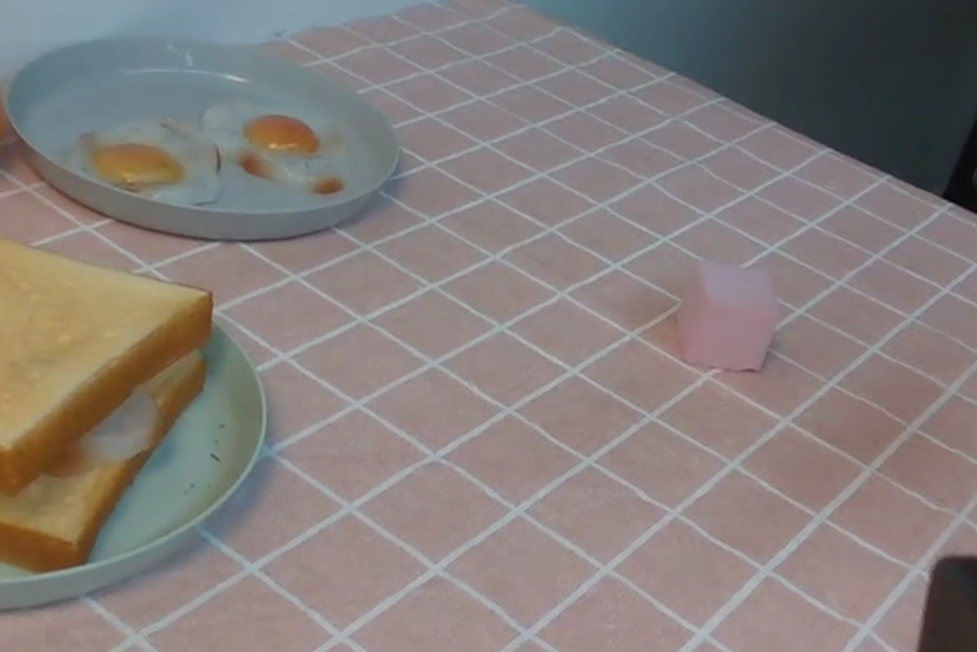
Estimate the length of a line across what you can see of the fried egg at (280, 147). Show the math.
Actual span ≈ 7.5 cm
Edge pixels: (204, 128), (345, 164)
Span in the image = √((345 − 204)² + (164 − 128)²) = 146 px
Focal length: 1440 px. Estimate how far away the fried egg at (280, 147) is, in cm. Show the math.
Distance from the camera = focal length × actual span / span in the image = 1440 × 7.5 / 146 = 74.0 cm
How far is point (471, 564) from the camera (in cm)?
51.6
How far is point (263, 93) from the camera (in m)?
0.79
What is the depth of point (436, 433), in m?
0.58
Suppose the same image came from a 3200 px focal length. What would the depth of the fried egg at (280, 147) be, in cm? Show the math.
Distance from the camera = focal length × actual span / span in the image = 3200 × 7.5 / 146 = 164.4 cm
